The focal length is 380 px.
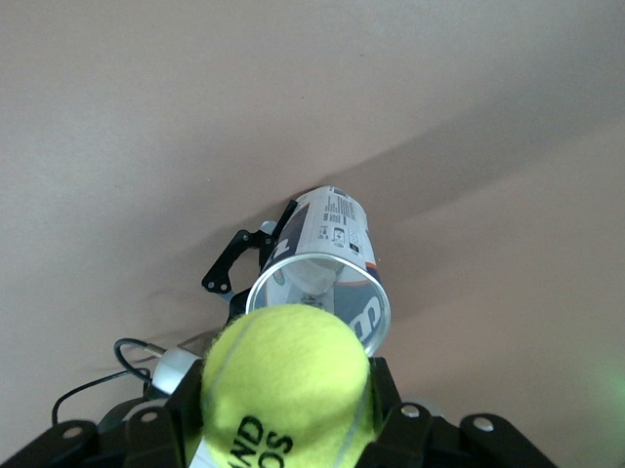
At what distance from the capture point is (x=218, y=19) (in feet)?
1.069

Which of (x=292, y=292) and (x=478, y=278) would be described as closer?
(x=292, y=292)

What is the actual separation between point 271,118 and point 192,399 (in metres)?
0.287

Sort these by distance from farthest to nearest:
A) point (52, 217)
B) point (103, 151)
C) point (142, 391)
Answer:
1. point (142, 391)
2. point (52, 217)
3. point (103, 151)

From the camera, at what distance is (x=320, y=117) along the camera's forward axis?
36.0 cm

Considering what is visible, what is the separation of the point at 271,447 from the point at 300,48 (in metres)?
0.319

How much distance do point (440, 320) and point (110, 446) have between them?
1.361 feet

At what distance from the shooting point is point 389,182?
387 millimetres

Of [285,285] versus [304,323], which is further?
[285,285]

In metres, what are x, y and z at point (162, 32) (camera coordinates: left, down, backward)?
(0.134, -0.179, -0.330)

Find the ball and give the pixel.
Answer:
[286,383]

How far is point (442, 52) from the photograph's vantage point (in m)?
0.336

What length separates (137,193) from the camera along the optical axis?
15.40 inches

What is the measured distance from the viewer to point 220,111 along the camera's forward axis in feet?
1.175

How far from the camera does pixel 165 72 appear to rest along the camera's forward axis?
13.53 inches

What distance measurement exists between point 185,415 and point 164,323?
370 mm

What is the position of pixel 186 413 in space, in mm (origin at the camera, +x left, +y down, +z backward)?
(41, 57, -120)

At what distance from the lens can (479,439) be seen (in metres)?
0.097
